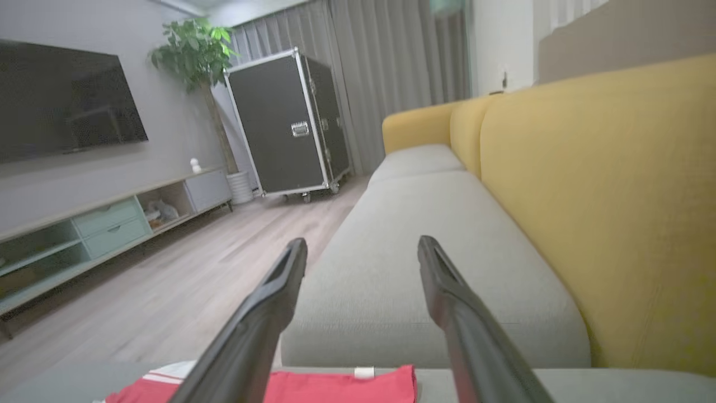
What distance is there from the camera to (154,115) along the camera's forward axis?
2.540 metres

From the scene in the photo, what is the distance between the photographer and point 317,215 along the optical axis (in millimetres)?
2285

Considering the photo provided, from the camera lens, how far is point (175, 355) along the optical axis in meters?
1.001

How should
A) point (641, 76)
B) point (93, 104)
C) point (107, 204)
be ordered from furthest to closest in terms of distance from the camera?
point (93, 104) → point (107, 204) → point (641, 76)

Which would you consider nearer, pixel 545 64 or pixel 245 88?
pixel 545 64

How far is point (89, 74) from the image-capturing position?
196.8cm

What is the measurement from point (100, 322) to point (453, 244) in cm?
170.9

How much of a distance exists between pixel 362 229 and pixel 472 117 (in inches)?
38.47

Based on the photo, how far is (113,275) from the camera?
74.04 inches

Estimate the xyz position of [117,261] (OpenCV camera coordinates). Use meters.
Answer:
(-1.915, 0.304, 2.136)

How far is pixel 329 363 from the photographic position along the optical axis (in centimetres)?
50.9

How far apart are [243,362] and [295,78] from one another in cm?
260.3

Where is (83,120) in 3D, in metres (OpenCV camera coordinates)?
(-2.001, -0.750, 1.915)

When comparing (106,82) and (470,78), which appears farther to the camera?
(470,78)

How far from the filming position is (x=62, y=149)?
5.826 ft

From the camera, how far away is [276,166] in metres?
2.618

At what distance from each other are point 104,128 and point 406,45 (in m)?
2.957

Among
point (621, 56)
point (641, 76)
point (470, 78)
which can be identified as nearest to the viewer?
point (641, 76)

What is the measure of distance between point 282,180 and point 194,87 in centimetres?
148.3

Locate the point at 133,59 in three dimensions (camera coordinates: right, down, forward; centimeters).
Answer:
(-199.9, -145.7, 235.4)

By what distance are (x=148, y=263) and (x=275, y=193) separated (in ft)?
3.920

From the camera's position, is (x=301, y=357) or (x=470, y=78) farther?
(x=470, y=78)

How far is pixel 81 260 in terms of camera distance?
67.23 inches
